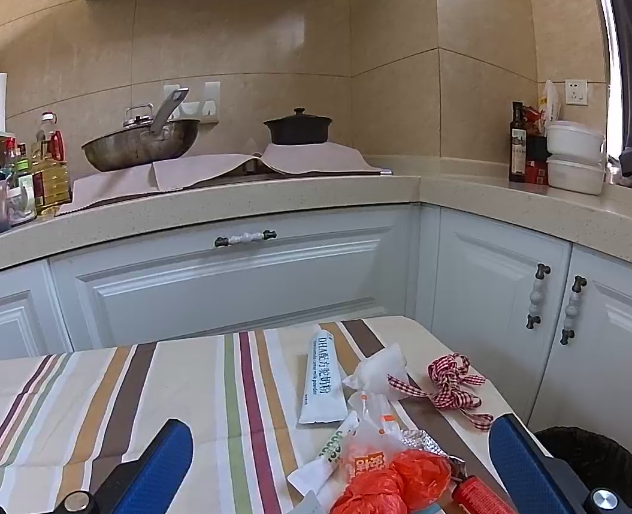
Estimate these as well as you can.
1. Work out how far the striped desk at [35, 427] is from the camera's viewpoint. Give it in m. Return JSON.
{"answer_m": 0.279}
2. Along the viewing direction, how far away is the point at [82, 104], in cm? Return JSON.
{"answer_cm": 95.8}
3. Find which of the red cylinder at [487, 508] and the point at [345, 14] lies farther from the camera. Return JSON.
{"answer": "point at [345, 14]"}
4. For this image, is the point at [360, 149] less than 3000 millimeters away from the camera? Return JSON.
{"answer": true}
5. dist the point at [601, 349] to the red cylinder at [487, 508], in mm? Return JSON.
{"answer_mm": 439}
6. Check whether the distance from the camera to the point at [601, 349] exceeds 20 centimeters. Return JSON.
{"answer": true}
